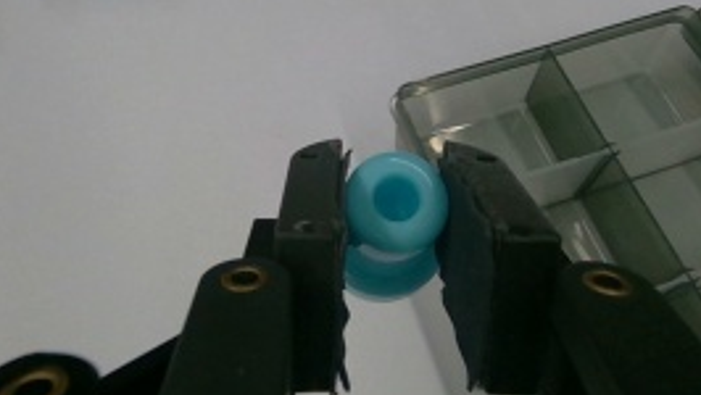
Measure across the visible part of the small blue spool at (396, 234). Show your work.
Actual size ≈ 2.5 cm
Edge pixels: (396, 154), (396, 296)
Size in the image = 296 − 154 = 142 px
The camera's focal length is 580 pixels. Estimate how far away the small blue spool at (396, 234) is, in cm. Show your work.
Depth = focal length × actual size ÷ size in the image = 580 × 2.5 ÷ 142 = 10.2 cm
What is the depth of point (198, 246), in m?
0.235
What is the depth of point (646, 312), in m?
0.063
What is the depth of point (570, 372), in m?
0.066
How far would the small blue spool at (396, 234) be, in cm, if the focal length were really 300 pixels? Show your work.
Depth = focal length × actual size ÷ size in the image = 300 × 2.5 ÷ 142 = 5.3 cm
